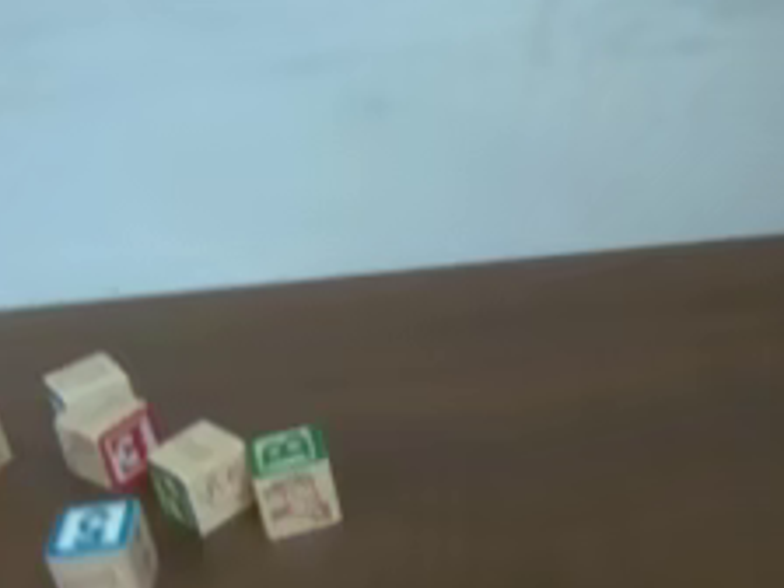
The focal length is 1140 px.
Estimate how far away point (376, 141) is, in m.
0.614
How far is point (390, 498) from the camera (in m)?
0.467
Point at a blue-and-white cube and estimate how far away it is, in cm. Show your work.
Location: (103, 561)
Endpoints: (47, 566), (151, 553)
Size in the image = √((151 - 47)² + (566 - 553)²) = 105 px
Actual size ≈ 3.7 cm
Depth = focal length · actual size / size in the image = 1140 · 3.7 / 105 = 40.2 cm
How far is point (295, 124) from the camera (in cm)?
60.9
